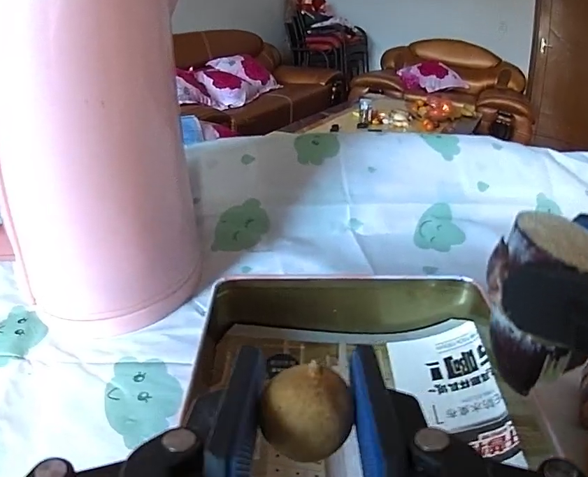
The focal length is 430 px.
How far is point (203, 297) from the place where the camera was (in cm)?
29.3

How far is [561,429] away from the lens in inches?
7.21

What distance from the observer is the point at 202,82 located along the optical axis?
2.505 metres

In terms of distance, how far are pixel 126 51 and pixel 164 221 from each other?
4.30 inches

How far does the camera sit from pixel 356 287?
0.235 m

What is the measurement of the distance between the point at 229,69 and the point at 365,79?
1215 mm

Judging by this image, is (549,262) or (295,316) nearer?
(549,262)

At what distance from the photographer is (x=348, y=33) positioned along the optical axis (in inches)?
153.06

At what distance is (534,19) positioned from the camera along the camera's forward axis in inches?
129.56

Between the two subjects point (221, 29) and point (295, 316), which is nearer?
point (295, 316)

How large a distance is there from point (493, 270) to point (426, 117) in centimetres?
210.2

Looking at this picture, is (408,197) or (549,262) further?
(408,197)

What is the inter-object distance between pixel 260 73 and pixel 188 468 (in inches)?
126.78

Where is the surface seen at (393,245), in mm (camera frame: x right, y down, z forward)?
(84, 6, 356)

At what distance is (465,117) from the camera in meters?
2.257

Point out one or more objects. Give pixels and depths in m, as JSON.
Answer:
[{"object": "pink plastic kettle", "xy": [87, 143], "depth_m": 0.209}, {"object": "gold metal tray", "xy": [346, 287], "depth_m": 0.236}, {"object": "round brownish-yellow fruit", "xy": [306, 419], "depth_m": 0.093}]

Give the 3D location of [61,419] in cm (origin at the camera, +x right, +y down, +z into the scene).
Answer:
(-12.7, 9.7, 19.2)

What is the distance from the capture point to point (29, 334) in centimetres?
24.8
